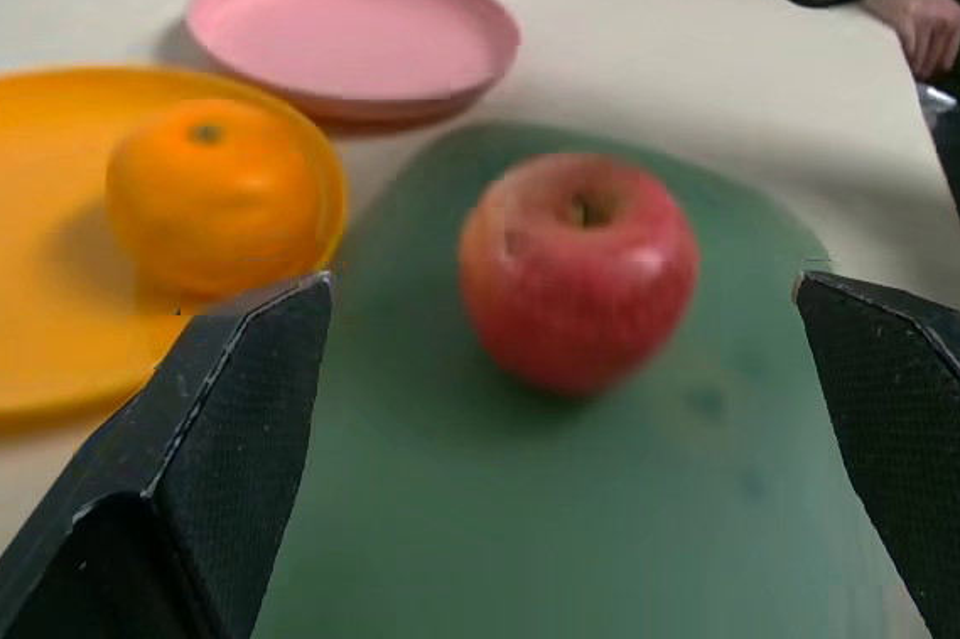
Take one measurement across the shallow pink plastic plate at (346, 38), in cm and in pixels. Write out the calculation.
Actual size: about 18.5 cm
Opposite edges: (188, 25), (514, 52)
Size in pixels = sqrt((514 - 188)^2 + (52 - 25)^2) = 327 px
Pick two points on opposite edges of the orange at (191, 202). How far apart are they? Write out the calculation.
Actual size: about 7.0 cm
Opposite edges: (113, 226), (311, 167)
Size in pixels = sqrt((311 - 113)^2 + (226 - 167)^2) = 207 px
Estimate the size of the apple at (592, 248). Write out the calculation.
Actual size: about 7.8 cm
Opposite edges: (489, 352), (659, 182)
Size in pixels = sqrt((659 - 489)^2 + (352 - 182)^2) = 240 px
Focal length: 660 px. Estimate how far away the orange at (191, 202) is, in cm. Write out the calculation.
Depth = focal length * actual size / size in pixels = 660 * 7.0 / 207 = 22.3 cm
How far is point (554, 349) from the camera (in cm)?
20.0
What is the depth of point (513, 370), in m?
0.213
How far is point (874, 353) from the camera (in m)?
0.079
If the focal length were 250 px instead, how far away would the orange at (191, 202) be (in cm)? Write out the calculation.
Depth = focal length * actual size / size in pixels = 250 * 7.0 / 207 = 8.5 cm
